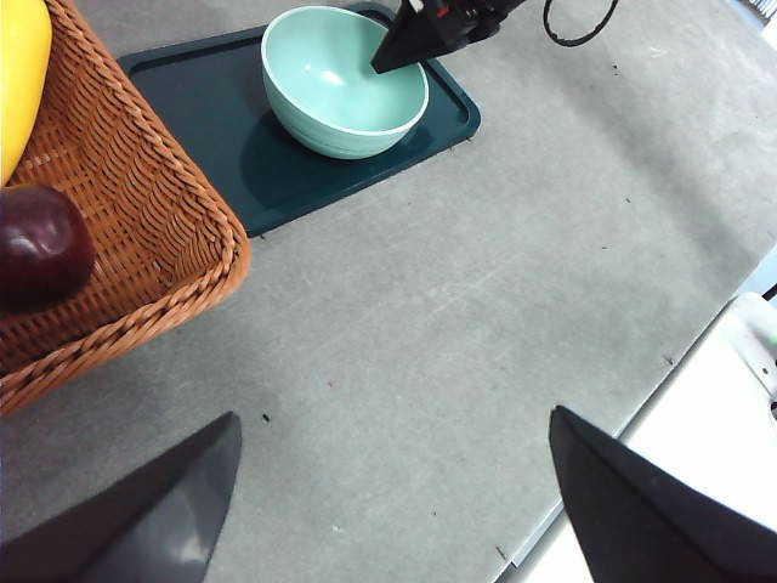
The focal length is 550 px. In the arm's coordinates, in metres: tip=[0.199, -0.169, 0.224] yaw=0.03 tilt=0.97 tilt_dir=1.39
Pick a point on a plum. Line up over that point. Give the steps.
Plum: at (43, 247)
Spot straight below the gripper: (286, 557)
Error right in the image ≈ -0.132 m
Error up in the image ≈ 0.114 m
Image right, in the arm's axes = (cos(yaw), sin(yaw)) = (cos(0.03), sin(0.03)) = (1.000, 0.030)
Image up, in the arm's axes = (-sin(yaw), cos(yaw)) = (-0.030, 1.000)
Move = error right * image right + error up * image up = -0.132 * (1.000, 0.030) + 0.114 * (-0.030, 1.000) = (-0.135, 0.110) m
Goal = tip + move = (0.199, -0.169) + (-0.135, 0.110) = (0.064, -0.059) m
Distance to move = sqrt((-0.135)^2 + 0.110^2) = 0.174 m
Lined up already (within 0.02 m)? 0.174 >= 0.02, so no
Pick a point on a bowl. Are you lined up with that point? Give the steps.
Bowl: at (340, 79)
Spot straight below the gripper: (286, 557)
Error right in the image ≈ 0.003 m
Error up in the image ≈ 0.346 m
Image right, in the arm's axes = (cos(yaw), sin(yaw)) = (cos(0.03), sin(0.03)) = (1.000, 0.030)
Image up, in the arm's axes = (-sin(yaw), cos(yaw)) = (-0.030, 1.000)
Move = error right * image right + error up * image up = 0.003 * (1.000, 0.030) + 0.346 * (-0.030, 1.000) = (-0.007, 0.346) m
Goal = tip + move = (0.199, -0.169) + (-0.007, 0.346) = (0.192, 0.177) m
Distance to move = sqrt((-0.007)^2 + 0.346^2) = 0.346 m
Lined up (within 0.02 m)? 0.346 >= 0.02, so no
